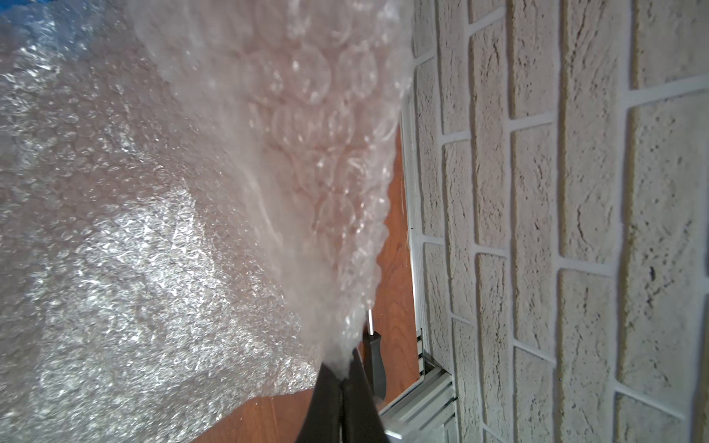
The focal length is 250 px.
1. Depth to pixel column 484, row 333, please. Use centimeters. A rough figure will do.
40
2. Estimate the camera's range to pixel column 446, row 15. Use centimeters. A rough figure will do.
36
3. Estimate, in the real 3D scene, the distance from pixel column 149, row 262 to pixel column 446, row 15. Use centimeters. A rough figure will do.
46
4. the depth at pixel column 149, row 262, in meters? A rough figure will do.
0.19
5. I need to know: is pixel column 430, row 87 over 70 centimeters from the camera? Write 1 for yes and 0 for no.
0
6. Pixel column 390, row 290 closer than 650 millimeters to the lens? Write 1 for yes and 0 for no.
1
